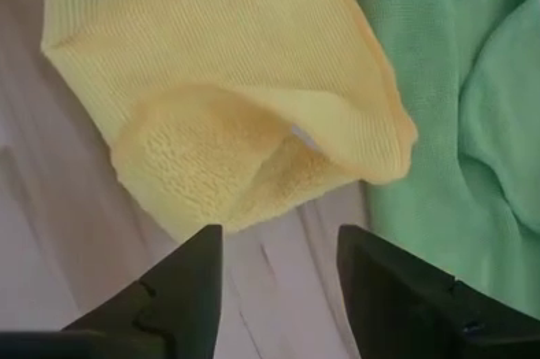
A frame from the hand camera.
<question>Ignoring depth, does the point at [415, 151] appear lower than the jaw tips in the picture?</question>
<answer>no</answer>
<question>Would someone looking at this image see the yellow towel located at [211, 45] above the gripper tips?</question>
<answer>yes</answer>
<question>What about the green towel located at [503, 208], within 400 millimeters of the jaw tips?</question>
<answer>yes</answer>
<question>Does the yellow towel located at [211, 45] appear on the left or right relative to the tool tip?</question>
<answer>left</answer>
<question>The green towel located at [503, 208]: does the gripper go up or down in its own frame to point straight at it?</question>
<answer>down</answer>
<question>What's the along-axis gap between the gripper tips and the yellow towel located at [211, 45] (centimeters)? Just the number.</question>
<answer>11</answer>
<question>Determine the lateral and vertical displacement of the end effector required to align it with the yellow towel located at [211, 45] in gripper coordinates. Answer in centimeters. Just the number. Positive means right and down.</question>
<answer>[-2, -4]</answer>
